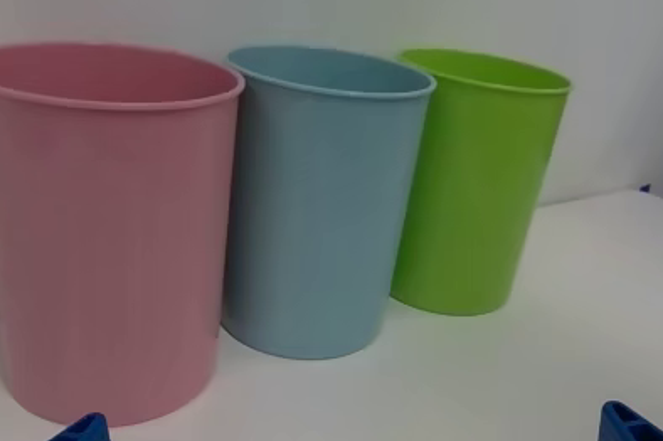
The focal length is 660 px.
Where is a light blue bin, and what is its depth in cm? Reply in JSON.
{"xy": [322, 167], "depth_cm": 46.9}
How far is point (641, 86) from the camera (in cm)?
96.5
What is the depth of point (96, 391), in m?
0.423
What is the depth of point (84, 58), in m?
0.470
